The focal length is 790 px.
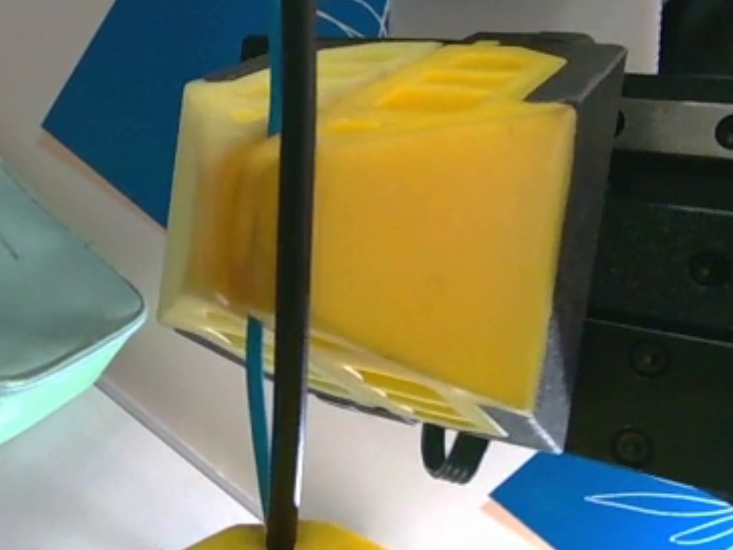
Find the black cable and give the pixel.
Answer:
(290,196)

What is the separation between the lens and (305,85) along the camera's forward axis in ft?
0.23

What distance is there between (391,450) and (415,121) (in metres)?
0.70

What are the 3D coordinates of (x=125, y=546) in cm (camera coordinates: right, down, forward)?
(-18.2, 20.6, 58.1)

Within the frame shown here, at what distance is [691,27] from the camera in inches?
7.93

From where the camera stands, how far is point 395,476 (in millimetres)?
766

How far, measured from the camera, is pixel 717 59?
197mm

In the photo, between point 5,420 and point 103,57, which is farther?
point 103,57

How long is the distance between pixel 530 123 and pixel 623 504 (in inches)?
28.51

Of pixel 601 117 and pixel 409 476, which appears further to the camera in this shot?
pixel 409 476

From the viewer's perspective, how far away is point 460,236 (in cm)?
7.9

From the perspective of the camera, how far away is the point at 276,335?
2.89 inches

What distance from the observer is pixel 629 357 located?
0.13m

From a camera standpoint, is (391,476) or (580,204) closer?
(580,204)

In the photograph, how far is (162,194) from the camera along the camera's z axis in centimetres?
70.9

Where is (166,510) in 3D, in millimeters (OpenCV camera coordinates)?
(-165, 194, 637)

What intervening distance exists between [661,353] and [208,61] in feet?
1.96

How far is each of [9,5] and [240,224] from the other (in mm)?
711
